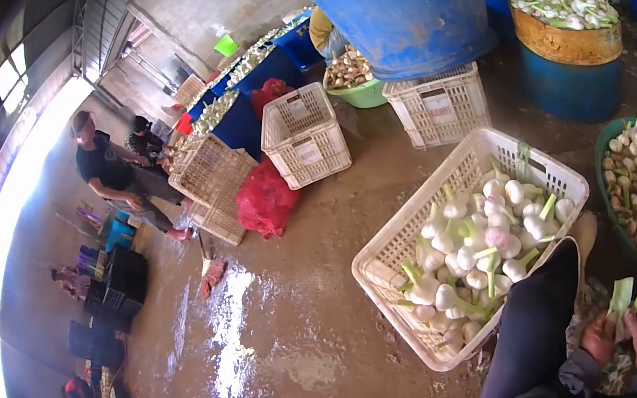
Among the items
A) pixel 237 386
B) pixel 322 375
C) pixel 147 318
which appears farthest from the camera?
pixel 147 318

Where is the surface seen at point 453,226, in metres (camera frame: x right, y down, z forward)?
(0.316, 0.061, 0.556)

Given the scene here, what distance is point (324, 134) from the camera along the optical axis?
1.096 m

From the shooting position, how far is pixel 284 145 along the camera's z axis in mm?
1085

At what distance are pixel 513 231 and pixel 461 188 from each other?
193 millimetres

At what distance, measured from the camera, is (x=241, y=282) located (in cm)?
128.2

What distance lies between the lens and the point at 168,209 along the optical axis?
241.3cm

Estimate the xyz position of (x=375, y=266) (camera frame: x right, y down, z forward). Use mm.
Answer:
(148, 176, 657)

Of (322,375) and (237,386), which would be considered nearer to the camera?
(322,375)

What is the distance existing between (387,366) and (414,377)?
0.315 feet

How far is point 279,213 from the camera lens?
4.375ft

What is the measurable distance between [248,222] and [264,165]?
0.996 feet

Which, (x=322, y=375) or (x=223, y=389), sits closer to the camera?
(x=322, y=375)

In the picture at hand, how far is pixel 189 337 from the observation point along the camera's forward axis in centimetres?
138.8

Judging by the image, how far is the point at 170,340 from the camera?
1542mm

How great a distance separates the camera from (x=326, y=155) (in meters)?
1.165

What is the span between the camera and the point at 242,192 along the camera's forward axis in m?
1.338

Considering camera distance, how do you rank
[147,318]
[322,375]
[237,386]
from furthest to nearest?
[147,318] > [237,386] > [322,375]

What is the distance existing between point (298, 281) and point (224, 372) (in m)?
0.655

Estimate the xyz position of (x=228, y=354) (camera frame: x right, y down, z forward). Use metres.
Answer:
(-0.482, 0.752, 1.087)

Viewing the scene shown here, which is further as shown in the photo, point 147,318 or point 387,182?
point 147,318

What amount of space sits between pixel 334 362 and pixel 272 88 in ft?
5.576

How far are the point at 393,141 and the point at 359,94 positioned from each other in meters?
0.310
